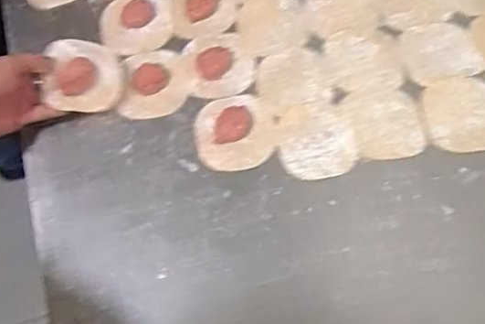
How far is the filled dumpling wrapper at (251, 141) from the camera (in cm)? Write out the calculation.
Edges: (193, 133), (275, 133)
Actual span ≈ 8.4 cm
Apparent span = 275 − 193 = 82 px
Focal length ≈ 610 px
Distance = focal length × actual span / apparent span = 610 × 8.4 / 82 = 62.5 cm
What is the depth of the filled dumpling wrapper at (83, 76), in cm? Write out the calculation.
Edges: (42, 81), (124, 81)
Actual span ≈ 8.4 cm
Apparent span = 124 − 42 = 82 px
Distance = focal length × actual span / apparent span = 610 × 8.4 / 82 = 62.5 cm
